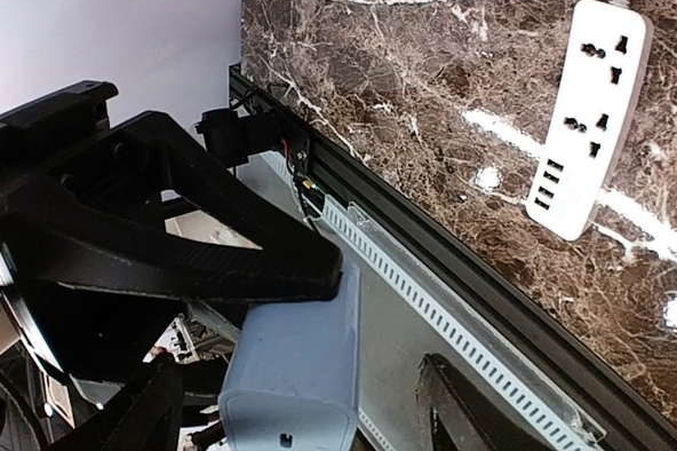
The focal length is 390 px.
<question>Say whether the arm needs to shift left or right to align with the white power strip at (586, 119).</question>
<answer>Compared with the jaws, the white power strip at (586, 119) is off to the right.</answer>
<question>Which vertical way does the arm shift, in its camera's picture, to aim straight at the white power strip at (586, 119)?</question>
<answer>To aim directly at the white power strip at (586, 119), the end effector must shift, in its own camera frame, up.</answer>
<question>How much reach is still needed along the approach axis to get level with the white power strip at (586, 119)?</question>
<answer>Ignoring sideways offset, the white power strip at (586, 119) is ahead of the fingertips along the approach axis by 134 mm.</answer>
